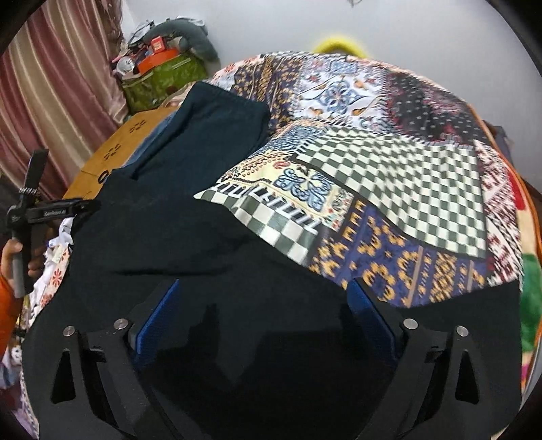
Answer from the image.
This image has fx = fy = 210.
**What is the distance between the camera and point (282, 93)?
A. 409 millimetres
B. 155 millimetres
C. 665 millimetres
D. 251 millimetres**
A. 409 millimetres

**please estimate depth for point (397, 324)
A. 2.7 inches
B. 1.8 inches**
A. 2.7 inches

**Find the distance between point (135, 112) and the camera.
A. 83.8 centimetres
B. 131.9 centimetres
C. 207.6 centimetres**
B. 131.9 centimetres

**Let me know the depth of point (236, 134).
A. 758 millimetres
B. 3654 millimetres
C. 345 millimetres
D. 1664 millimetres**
C. 345 millimetres

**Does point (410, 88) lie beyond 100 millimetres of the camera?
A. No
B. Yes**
B. Yes

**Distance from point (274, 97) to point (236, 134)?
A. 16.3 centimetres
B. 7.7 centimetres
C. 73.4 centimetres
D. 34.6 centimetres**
A. 16.3 centimetres

